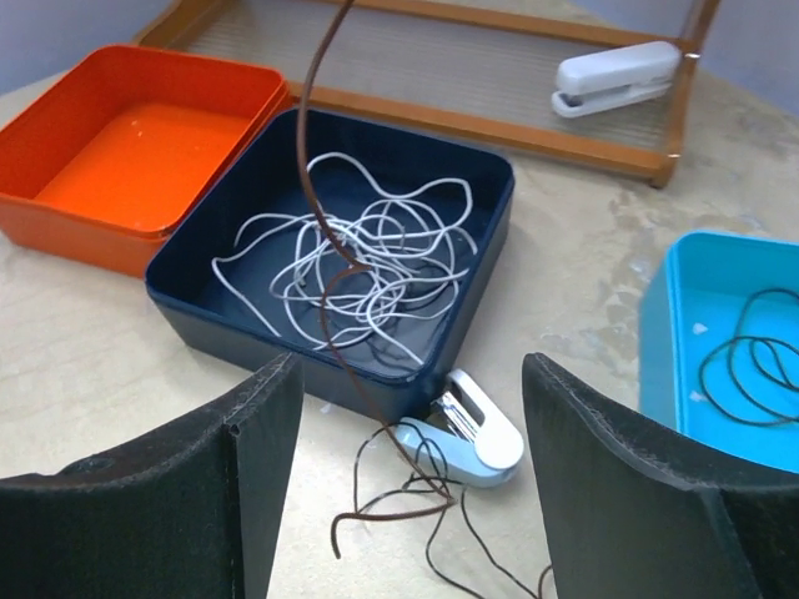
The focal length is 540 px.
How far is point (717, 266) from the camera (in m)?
0.341
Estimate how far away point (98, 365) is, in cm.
35.1
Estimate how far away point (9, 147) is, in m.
0.403
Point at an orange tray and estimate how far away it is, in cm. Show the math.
Position in the image: (93, 174)
Endpoints: (29, 246), (195, 55)
Size in the image = sqrt((195 - 29)^2 + (246 - 55)^2) = 253 px
Physical size ≈ 20.1 cm
Distance = focal length * physical size / size in the image = 540 * 20.1 / 253 = 42.9 cm
